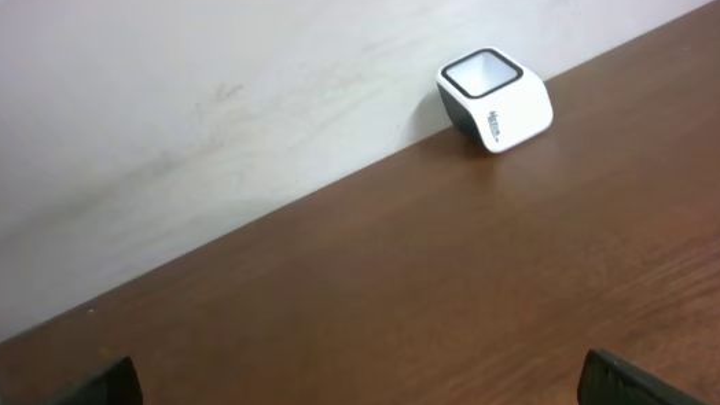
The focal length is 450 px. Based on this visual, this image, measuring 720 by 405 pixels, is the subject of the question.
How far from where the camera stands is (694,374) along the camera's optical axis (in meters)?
0.232

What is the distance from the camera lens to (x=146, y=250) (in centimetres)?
63.2

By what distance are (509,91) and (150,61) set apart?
417 millimetres

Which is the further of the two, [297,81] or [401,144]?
[401,144]

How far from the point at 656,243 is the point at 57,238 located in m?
0.686

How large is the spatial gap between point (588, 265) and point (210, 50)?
1.542 feet

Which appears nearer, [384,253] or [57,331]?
[384,253]

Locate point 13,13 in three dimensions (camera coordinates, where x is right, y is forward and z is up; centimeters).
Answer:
(-37.7, 49.2, 20.6)

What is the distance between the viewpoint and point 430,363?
30.8 centimetres

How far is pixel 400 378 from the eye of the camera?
306 mm

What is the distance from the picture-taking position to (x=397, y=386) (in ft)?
0.991

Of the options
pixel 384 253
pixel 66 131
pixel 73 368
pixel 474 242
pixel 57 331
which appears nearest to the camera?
pixel 474 242

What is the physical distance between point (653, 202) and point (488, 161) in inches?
7.44

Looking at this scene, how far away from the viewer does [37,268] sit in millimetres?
614

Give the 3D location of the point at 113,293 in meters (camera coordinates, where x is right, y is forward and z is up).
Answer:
(-0.353, 0.633, -0.130)

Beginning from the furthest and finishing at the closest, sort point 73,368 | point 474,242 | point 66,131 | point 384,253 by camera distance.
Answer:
point 66,131, point 73,368, point 384,253, point 474,242

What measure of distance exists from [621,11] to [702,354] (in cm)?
54.7

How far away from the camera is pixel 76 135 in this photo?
0.553 metres

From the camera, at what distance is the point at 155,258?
2.102 feet

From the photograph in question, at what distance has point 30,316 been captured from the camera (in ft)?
2.099

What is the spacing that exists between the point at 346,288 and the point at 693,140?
339 millimetres

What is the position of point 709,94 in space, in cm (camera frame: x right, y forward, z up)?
(35.2, 44.5, 10.9)

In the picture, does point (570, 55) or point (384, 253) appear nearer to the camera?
point (384, 253)
